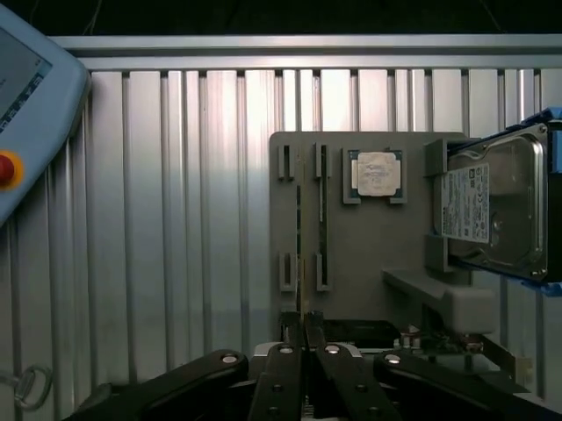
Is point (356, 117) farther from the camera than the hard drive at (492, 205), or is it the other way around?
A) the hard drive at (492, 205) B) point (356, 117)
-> B
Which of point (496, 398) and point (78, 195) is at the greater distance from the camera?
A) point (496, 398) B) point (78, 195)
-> B
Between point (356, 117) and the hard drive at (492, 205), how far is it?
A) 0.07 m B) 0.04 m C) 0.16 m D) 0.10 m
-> C
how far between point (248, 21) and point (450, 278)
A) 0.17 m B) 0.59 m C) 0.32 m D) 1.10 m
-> D
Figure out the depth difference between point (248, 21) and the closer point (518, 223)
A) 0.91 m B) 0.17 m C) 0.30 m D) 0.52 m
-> A
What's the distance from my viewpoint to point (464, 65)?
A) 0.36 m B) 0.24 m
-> A
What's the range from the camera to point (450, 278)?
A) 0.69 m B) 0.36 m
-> B
